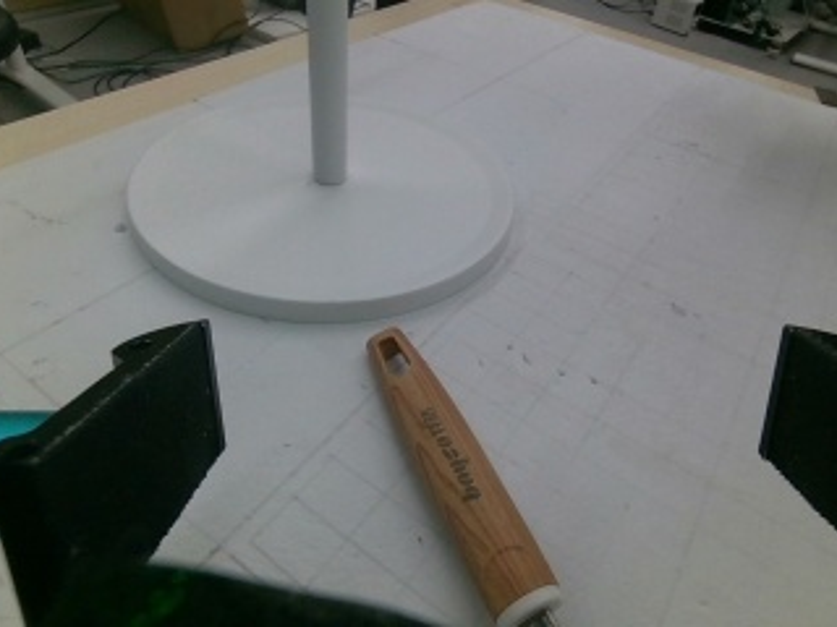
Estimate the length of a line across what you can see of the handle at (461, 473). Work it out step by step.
True size ~ 2.0 cm
Opposite edges: (430, 489), (486, 461)
Apparent size = sqrt((486 - 430)**2 + (489 - 461)**2) = 63 px
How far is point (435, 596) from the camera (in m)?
0.173
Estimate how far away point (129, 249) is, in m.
0.273
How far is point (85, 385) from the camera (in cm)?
21.4
